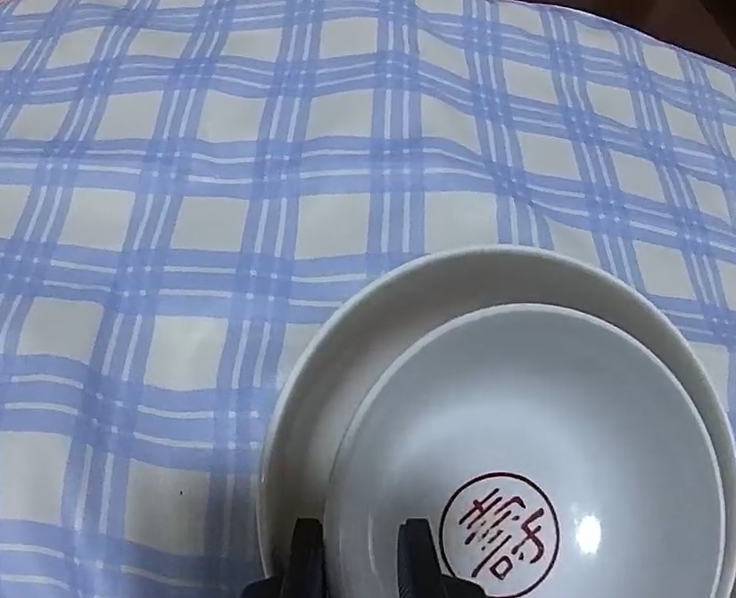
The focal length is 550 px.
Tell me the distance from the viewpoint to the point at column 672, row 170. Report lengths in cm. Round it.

I'd say 26 cm.

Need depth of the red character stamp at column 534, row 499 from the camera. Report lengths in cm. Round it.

Estimated at 15 cm.

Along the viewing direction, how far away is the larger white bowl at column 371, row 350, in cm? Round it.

Close to 13 cm.

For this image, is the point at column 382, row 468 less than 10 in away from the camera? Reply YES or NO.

YES

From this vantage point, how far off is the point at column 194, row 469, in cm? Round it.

16 cm.

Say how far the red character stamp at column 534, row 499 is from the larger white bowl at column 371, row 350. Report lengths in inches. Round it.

My estimate is 3 in.

